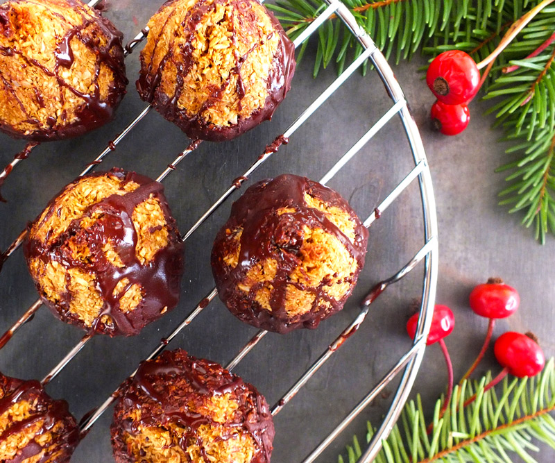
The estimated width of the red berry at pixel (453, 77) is 1.6 centimeters.
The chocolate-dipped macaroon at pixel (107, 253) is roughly 4.4 centimeters across.
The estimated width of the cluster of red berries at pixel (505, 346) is 4.4 centimeters.
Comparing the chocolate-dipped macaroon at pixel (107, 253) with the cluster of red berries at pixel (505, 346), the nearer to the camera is the chocolate-dipped macaroon.
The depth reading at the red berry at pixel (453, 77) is 20.4 centimeters.
